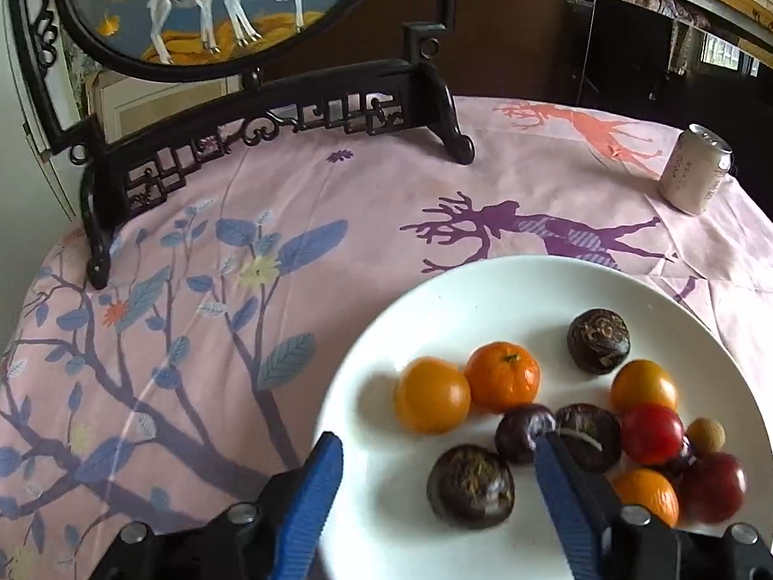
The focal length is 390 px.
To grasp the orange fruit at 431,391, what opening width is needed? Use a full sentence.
The orange fruit at 431,391 measures 3.5 centimeters across.
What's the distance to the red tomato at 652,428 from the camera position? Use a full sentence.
Along the camera's viewing axis, the red tomato at 652,428 is 15.9 centimeters out.
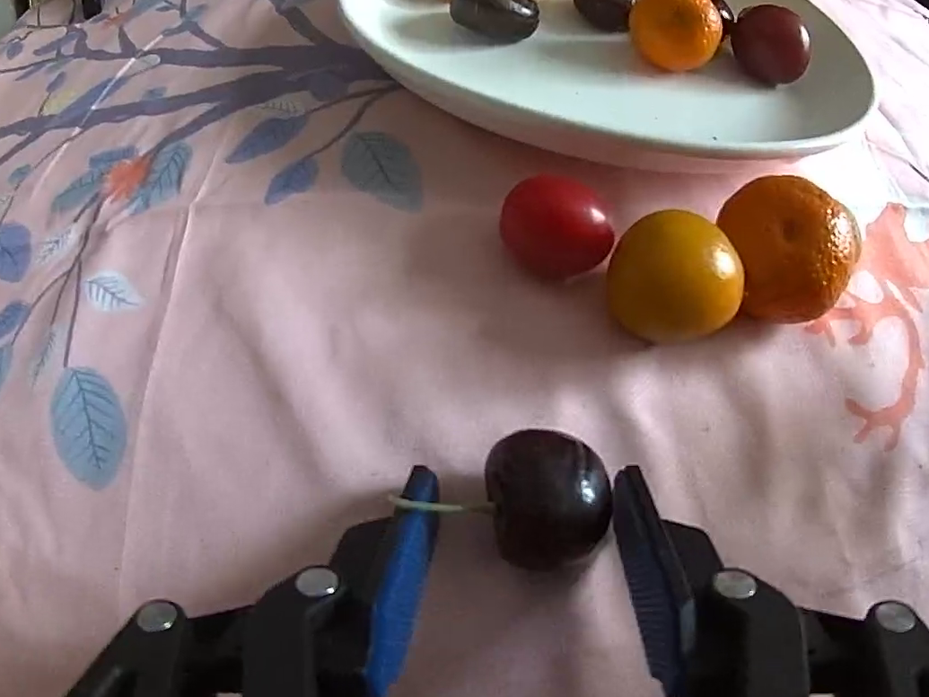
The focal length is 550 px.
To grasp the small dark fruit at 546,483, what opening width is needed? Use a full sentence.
The small dark fruit at 546,483 measures 2.5 centimeters across.
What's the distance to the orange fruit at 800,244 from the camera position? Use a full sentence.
Along the camera's viewing axis, the orange fruit at 800,244 is 13.8 centimeters out.
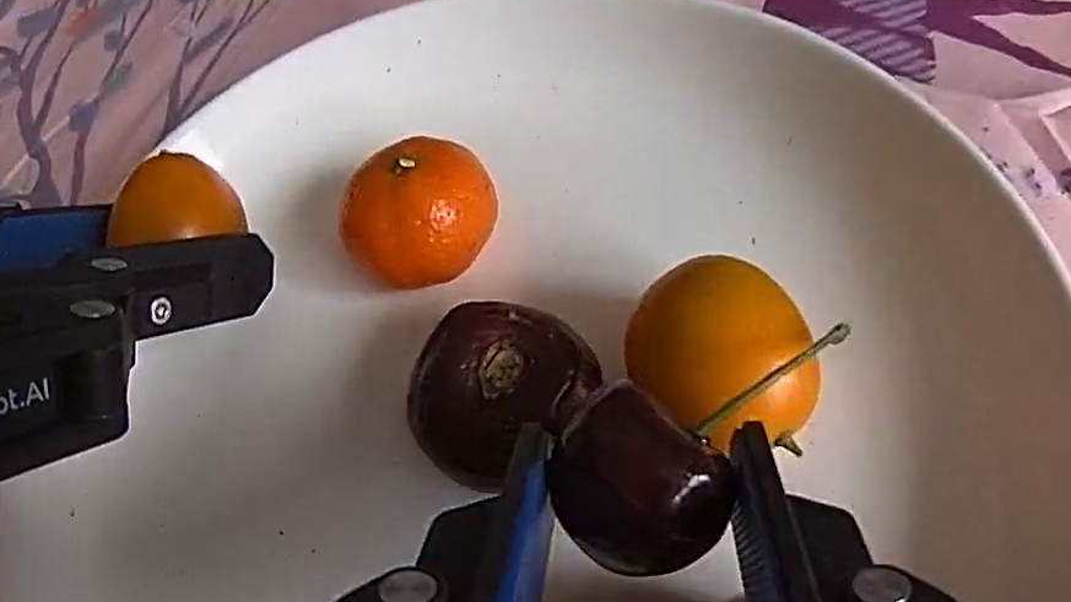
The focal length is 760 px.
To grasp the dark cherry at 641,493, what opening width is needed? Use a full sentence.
The dark cherry at 641,493 measures 2.9 centimeters across.
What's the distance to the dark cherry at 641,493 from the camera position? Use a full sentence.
Along the camera's viewing axis, the dark cherry at 641,493 is 10.5 centimeters out.
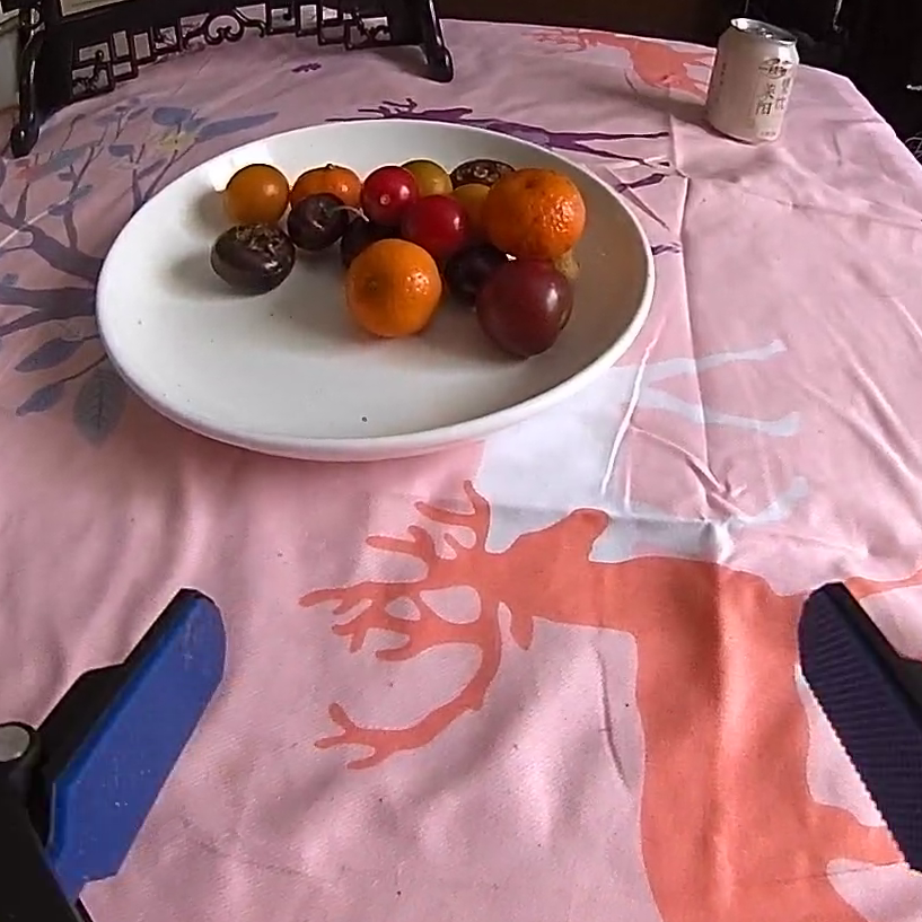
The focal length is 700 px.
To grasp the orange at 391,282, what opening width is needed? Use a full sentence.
The orange at 391,282 measures 4.0 centimeters across.
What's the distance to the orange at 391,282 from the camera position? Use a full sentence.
Along the camera's viewing axis, the orange at 391,282 is 27.5 centimeters out.
